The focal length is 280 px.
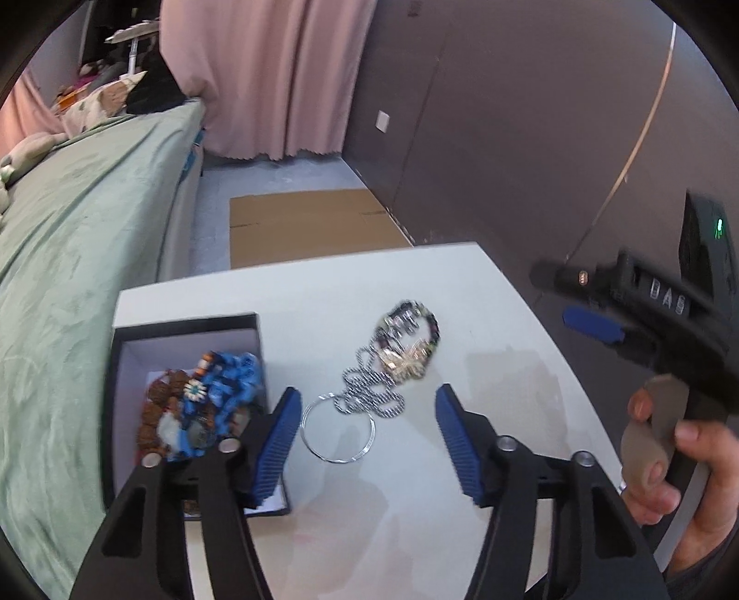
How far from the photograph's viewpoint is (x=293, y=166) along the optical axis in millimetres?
1394

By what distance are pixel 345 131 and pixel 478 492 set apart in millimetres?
1796

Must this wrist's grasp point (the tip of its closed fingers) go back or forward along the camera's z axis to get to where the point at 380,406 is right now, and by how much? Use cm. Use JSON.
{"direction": "forward", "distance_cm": 7.5}

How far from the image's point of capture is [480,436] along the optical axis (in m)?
0.078

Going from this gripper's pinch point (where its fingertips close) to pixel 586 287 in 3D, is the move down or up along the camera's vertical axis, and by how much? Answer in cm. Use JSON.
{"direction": "up", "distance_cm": 5.0}

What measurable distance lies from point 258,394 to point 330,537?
10.4cm

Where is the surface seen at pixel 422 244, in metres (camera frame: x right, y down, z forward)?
(0.203, -0.275, 1.061)

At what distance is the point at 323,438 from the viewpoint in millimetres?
182

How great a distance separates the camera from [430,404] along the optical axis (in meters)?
0.215

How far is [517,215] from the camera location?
25.42 inches

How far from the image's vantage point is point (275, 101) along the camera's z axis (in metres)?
1.046

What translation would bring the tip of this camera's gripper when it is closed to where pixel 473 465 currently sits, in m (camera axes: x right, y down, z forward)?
(0.030, 0.008, -0.062)

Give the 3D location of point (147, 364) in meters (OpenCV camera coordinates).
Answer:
(-0.163, 0.036, 0.159)

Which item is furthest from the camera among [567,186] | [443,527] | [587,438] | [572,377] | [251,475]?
[567,186]

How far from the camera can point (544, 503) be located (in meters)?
0.167

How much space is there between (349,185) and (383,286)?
1244 mm

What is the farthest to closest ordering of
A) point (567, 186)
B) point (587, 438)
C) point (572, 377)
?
point (567, 186) → point (572, 377) → point (587, 438)

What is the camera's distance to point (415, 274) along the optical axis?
0.306 meters

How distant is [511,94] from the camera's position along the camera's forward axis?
0.518 metres

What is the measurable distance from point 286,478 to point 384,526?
0.236ft

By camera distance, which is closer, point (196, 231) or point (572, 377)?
point (572, 377)

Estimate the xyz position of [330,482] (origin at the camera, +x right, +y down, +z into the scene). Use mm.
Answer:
(-26, 109, 162)

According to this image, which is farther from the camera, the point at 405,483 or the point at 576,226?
the point at 576,226

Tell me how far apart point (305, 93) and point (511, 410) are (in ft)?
5.110

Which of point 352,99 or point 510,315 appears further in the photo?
point 352,99

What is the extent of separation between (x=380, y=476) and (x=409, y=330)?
13.0 cm

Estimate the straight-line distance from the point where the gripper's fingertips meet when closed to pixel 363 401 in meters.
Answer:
0.080
